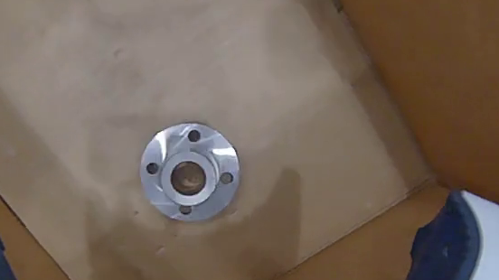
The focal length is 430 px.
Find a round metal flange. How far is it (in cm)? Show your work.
Position in the image: (188, 169)
Edge pixels: (140, 172), (238, 172)
Span in pixels = 238 − 140 = 98 px
Real span ≈ 5.4 cm
Distance = focal length × real span / span in pixels = 430 × 5.4 / 98 = 23.7 cm
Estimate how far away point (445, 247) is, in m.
0.091
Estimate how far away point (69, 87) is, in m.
0.235
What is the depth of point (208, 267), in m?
0.264
